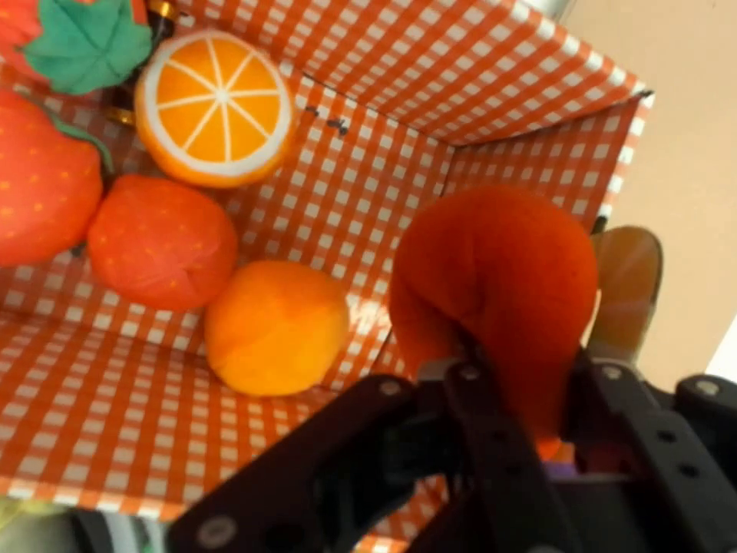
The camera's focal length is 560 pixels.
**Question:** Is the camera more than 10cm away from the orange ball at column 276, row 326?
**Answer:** Yes

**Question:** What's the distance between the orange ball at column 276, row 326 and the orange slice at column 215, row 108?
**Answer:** About 8.5cm

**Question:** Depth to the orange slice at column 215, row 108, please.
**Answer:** About 20.9cm

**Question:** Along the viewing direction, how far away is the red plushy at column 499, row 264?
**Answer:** About 13.4cm

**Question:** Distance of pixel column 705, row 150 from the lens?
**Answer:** About 28.6cm

